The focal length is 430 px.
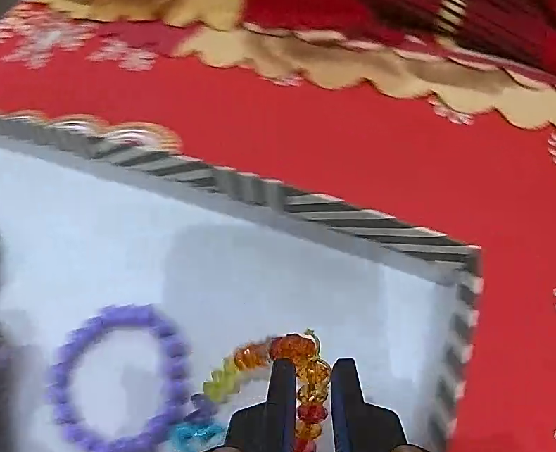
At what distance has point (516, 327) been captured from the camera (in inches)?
6.69

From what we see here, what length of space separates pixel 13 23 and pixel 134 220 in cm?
29.0

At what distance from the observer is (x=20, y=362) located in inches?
6.88

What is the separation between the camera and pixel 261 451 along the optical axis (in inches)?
3.02

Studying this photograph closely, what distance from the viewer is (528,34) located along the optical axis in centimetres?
23.9

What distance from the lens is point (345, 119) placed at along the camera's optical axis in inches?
9.18

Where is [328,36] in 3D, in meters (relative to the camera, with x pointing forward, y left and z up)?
(0.257, -0.030, 0.121)

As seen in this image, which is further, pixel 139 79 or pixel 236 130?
pixel 139 79

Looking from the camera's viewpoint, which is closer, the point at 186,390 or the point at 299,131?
the point at 186,390

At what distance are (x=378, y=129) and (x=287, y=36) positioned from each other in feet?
0.305

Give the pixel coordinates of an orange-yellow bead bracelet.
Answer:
(307,390)

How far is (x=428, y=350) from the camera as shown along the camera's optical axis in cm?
16.4

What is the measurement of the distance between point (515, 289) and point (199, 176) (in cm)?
15.2

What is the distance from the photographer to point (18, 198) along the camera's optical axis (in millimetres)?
222

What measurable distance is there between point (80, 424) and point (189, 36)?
0.803ft

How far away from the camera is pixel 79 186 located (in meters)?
0.220

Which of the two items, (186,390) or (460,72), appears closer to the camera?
(186,390)

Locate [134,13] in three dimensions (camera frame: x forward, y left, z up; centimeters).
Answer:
(29.7, 11.2, 16.7)
